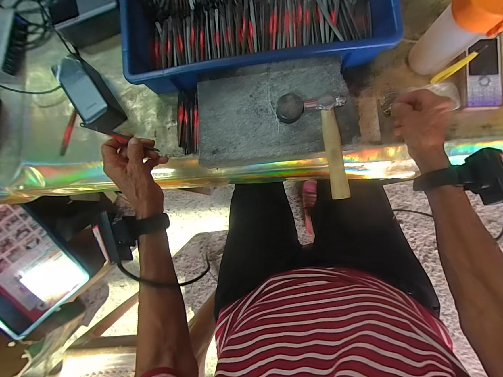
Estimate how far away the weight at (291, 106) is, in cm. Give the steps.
Edges: (290, 92), (290, 123)
Real size ≈ 4.6 cm
Size in pixels = 123 − 92 = 31 px
Focal length ≈ 220 px
Depth = focal length × real size ÷ size in pixels = 220 × 4.6 ÷ 31 = 32.6 cm
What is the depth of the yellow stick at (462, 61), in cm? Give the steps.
Edges: (430, 83), (488, 46)
Real size ≈ 10.4 cm
Size in pixels = √((488 − 430)² + (83 − 46)²) = 69 px
Depth = focal length × real size ÷ size in pixels = 220 × 10.4 ÷ 69 = 33.2 cm
